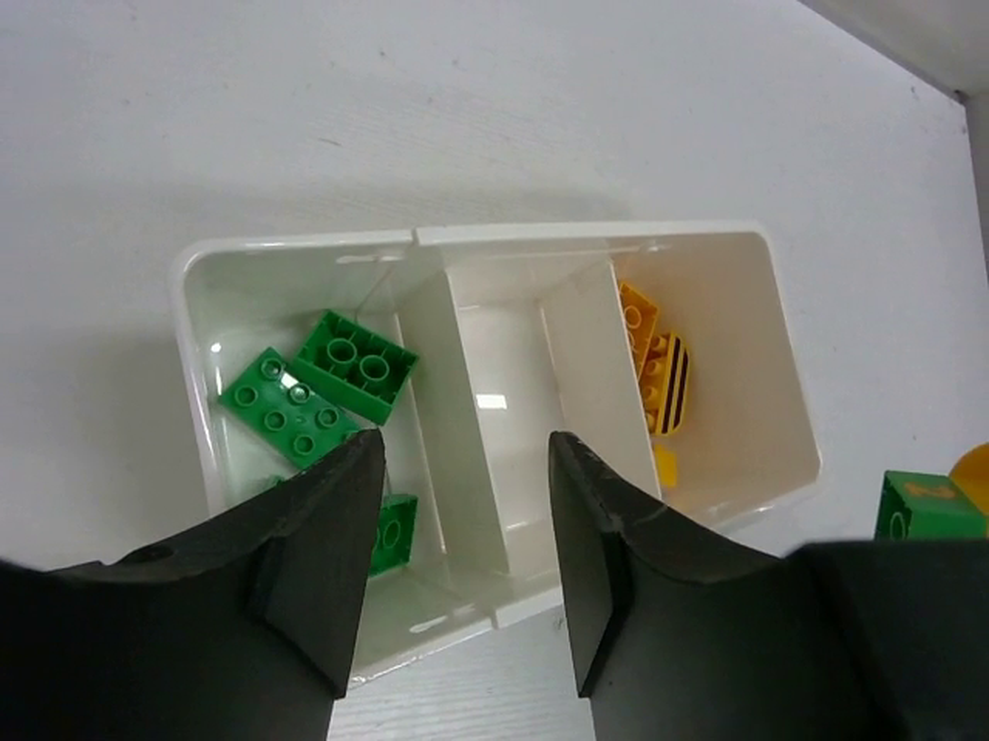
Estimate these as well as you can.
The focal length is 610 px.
With sorted(objs, key=lambda o: -o.x), would the green brick at pixel (x=921, y=505) appear before or after a detection at the image's centre column? -> before
If objects are stored in an array ordered by image column, with index 0 at the left, which gets index 0: the green lego at pixel (x=359, y=369) or the green brick at pixel (x=921, y=505)? -> the green lego
